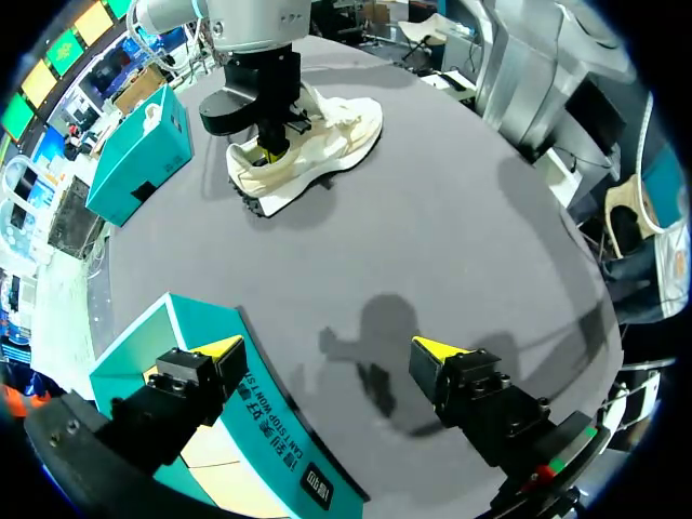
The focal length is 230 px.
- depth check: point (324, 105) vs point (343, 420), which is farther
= point (324, 105)
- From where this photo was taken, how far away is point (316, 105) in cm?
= 26.6
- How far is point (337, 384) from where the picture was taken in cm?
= 26.5
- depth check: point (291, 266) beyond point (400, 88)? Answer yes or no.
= no
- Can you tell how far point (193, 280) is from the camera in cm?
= 33.3
